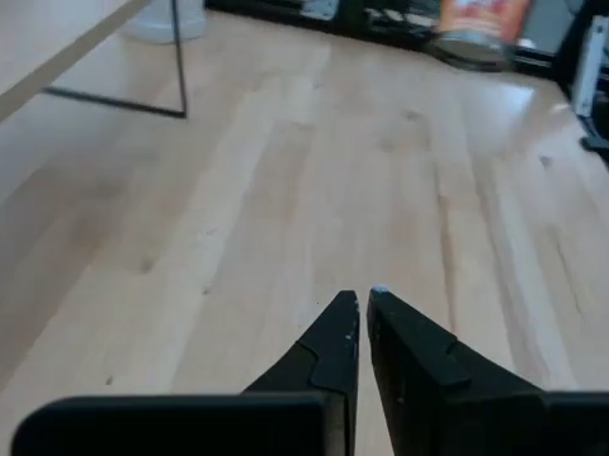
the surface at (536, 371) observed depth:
30 cm
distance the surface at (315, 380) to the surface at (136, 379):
24 cm
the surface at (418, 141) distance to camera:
49 cm
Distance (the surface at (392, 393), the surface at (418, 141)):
45 cm
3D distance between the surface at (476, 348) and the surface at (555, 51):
67 cm
